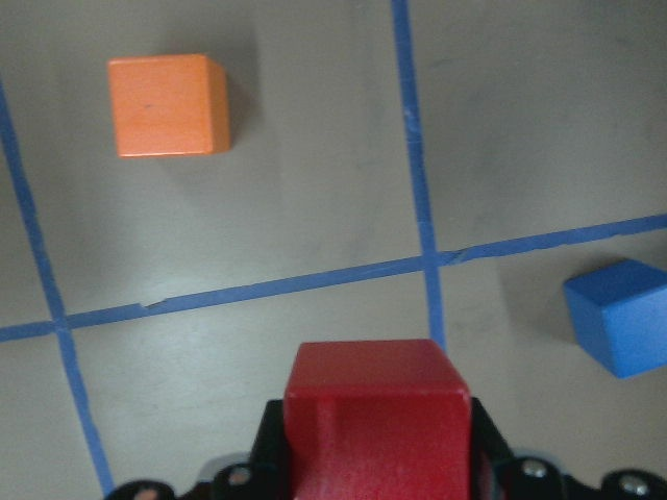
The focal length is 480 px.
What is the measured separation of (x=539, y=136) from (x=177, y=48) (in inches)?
8.82

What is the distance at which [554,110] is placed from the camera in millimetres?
296

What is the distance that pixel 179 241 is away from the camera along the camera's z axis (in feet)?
1.01

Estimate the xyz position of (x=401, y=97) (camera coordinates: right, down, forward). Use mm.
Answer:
(40, -92, 292)

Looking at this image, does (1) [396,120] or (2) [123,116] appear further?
(1) [396,120]

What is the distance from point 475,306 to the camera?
323 millimetres

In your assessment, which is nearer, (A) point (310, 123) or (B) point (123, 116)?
(B) point (123, 116)

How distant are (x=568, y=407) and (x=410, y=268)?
155 millimetres

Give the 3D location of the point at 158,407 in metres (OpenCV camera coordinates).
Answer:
(-0.122, 0.109, 0.334)

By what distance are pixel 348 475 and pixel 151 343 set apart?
8.99 inches

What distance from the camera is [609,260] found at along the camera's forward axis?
318mm

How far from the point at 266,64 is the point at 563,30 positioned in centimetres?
17.7

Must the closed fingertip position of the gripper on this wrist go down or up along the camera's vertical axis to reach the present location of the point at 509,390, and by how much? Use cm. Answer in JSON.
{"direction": "down", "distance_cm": 4.0}

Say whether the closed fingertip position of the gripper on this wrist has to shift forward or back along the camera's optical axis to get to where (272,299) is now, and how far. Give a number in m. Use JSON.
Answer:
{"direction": "forward", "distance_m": 0.159}

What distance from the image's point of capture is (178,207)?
304 millimetres

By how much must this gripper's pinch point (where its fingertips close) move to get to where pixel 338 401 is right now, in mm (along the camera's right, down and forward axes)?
(-11, -16, -27)

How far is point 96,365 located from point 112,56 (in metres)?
0.20

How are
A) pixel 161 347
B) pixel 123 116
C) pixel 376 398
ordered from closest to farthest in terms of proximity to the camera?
1. pixel 376 398
2. pixel 123 116
3. pixel 161 347

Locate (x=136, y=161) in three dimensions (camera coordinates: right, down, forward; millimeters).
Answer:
(-122, -54, 297)

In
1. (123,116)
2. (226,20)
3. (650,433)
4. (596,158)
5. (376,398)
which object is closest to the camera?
(376,398)

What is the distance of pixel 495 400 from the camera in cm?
33.8

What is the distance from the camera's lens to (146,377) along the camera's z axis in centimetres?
32.9

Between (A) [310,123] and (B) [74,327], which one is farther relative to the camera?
(B) [74,327]

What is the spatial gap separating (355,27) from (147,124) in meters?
0.13

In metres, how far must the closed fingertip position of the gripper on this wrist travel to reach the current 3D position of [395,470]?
0.03

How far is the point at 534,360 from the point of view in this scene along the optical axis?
0.33 metres

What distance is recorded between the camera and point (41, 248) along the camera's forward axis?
1.010 feet
